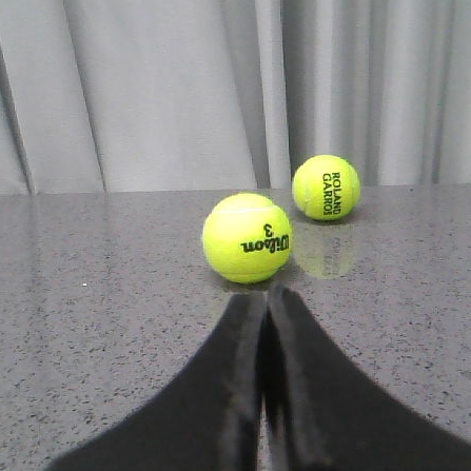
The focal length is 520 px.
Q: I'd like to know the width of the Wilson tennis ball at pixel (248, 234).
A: approx. 6.6 cm
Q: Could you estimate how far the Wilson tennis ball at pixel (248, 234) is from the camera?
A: approx. 36.4 cm
